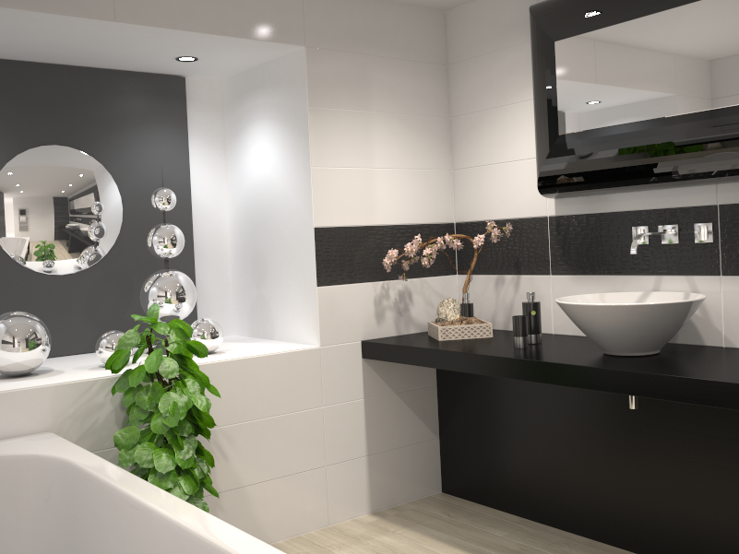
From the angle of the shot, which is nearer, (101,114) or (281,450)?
(281,450)

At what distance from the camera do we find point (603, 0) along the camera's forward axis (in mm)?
3221

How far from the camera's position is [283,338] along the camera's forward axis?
4091 mm

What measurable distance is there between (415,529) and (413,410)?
62cm

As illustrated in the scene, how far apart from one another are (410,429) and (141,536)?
2166 mm

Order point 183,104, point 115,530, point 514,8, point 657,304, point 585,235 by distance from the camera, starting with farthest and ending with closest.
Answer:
point 183,104 > point 514,8 > point 585,235 > point 657,304 > point 115,530

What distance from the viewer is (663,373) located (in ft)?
8.75

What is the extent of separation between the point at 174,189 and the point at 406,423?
170 centimetres

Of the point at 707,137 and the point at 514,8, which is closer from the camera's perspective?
the point at 707,137

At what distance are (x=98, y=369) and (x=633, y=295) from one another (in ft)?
7.38

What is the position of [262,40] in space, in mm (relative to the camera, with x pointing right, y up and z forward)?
(-479, 1061, 3636)

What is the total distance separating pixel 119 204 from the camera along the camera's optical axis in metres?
4.08

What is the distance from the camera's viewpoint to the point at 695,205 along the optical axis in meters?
3.23

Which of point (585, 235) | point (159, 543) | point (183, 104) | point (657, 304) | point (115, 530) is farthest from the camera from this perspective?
point (183, 104)

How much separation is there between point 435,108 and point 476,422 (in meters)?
1.63

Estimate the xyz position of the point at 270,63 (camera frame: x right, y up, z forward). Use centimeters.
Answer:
(-49, 106, 403)

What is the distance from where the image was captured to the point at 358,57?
3.96 m

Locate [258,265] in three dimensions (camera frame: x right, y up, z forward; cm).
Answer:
(-57, 6, 425)

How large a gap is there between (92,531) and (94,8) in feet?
6.44

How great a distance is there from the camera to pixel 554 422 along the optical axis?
3649mm

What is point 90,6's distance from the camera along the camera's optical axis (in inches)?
125

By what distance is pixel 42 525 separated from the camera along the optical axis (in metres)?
2.72

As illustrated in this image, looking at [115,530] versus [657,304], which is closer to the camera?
[115,530]
